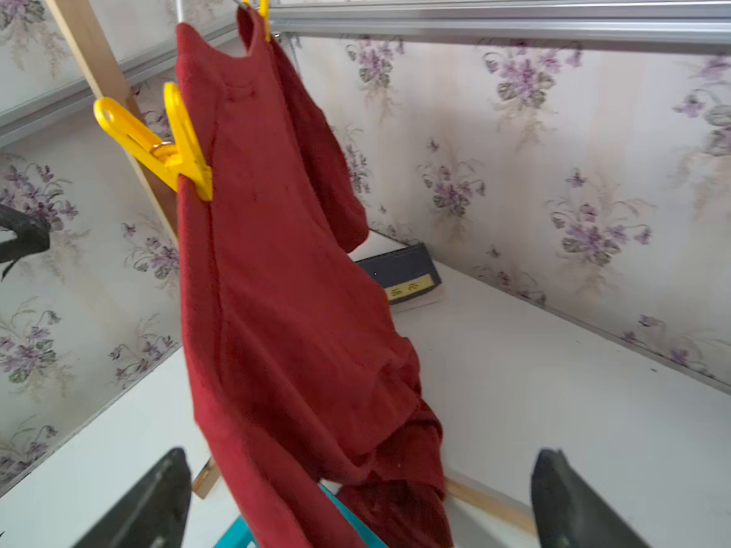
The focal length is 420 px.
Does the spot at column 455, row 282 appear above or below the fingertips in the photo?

Above

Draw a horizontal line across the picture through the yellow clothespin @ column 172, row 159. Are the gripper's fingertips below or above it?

Below

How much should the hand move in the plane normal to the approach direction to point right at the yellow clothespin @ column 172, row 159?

Left by 75 mm; up by 39 mm

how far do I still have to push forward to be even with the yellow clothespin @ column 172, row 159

Roughly 99 mm

